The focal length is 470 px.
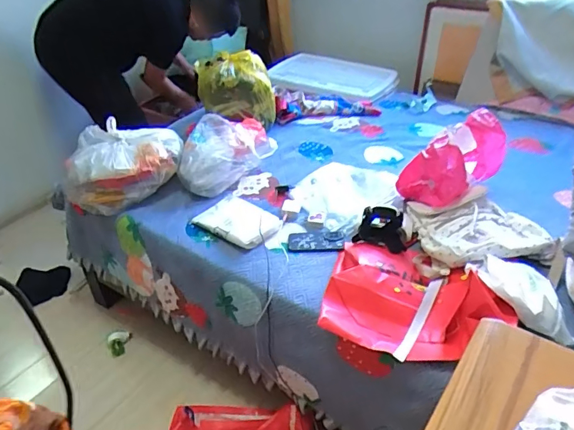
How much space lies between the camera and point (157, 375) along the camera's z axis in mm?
1674

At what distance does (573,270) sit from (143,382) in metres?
1.407

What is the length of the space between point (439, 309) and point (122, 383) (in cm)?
120.6

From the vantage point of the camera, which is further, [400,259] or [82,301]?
[82,301]

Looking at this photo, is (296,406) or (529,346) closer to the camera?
(529,346)

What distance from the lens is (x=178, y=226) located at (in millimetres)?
1398

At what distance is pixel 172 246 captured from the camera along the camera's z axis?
4.526 ft

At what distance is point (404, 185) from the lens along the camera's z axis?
1.479 meters

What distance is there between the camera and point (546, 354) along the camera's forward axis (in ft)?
2.374

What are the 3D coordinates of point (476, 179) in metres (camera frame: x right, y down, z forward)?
(0.615, -0.116, 1.529)

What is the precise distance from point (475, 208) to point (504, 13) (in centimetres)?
124.2

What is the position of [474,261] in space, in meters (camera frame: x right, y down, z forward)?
(0.461, 0.114, 1.157)

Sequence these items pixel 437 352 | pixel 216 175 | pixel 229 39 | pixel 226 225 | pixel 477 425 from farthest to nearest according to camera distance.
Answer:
pixel 229 39
pixel 216 175
pixel 226 225
pixel 437 352
pixel 477 425

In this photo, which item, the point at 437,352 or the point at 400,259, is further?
the point at 400,259

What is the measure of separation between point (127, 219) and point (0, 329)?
82.1 cm

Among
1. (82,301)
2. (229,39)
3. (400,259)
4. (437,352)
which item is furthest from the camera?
(229,39)

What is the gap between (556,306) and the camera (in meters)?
1.044

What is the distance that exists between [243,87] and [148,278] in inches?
30.05

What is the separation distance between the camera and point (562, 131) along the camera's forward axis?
1.875 meters

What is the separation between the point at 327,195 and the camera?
1.564 meters

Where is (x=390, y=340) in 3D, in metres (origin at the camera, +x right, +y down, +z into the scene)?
(0.236, 0.285, 1.068)

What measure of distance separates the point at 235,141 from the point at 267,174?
17.5 cm

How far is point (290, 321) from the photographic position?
120.1 centimetres
